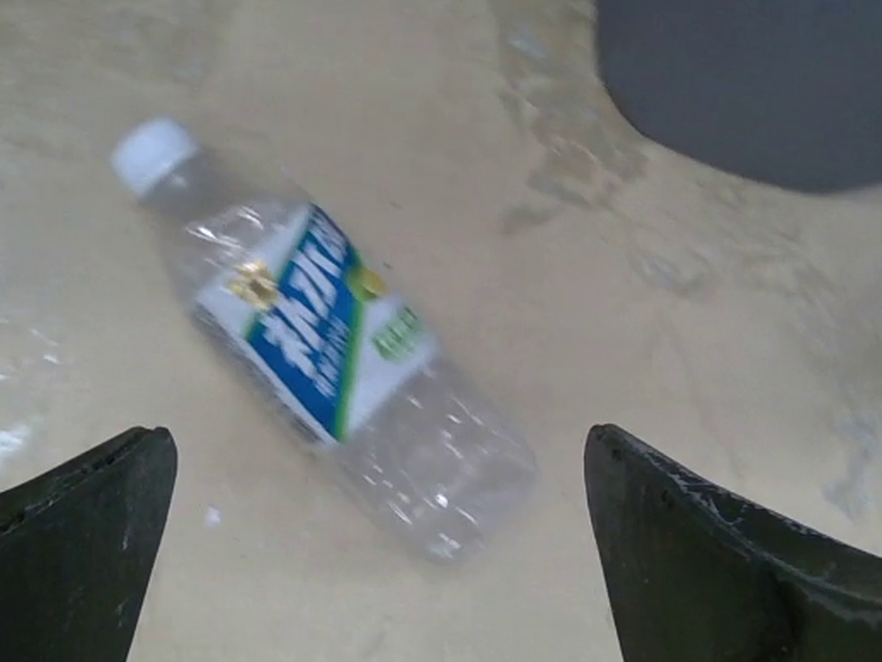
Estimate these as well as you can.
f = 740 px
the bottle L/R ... left
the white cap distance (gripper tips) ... 16.5 centimetres
